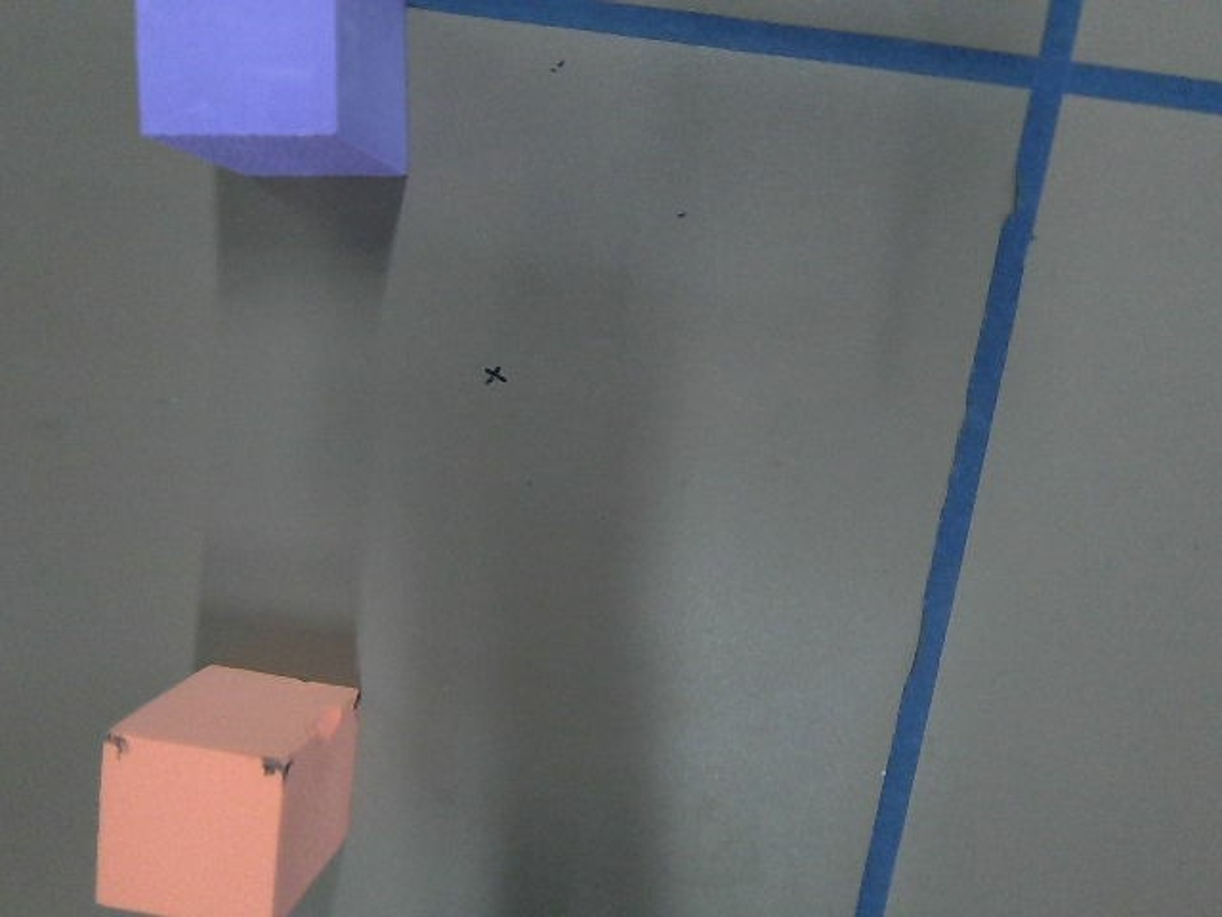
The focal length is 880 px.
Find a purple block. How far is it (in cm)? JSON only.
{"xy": [264, 86], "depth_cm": 24.8}
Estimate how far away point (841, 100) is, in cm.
29.0
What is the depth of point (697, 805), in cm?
32.3
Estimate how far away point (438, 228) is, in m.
0.31
